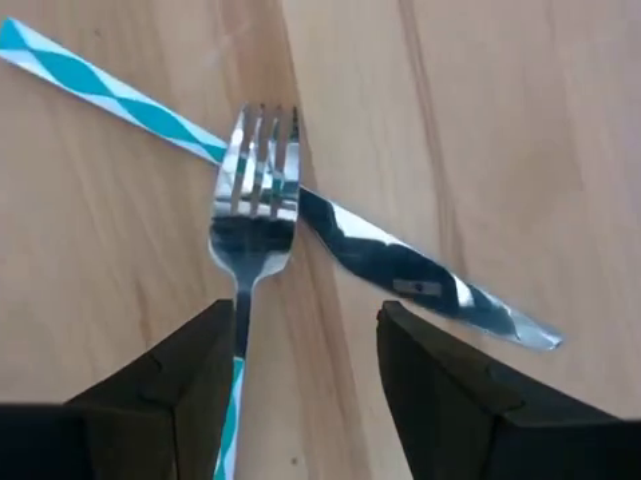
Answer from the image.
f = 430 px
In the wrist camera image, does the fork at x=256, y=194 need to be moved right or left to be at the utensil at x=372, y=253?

Right.

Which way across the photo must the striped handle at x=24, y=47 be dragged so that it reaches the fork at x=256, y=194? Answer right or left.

Right.

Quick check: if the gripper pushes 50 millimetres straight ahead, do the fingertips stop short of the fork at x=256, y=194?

No.

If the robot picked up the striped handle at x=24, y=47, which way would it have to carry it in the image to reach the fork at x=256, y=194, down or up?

Down.

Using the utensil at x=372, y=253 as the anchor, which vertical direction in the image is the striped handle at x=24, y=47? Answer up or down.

Up.

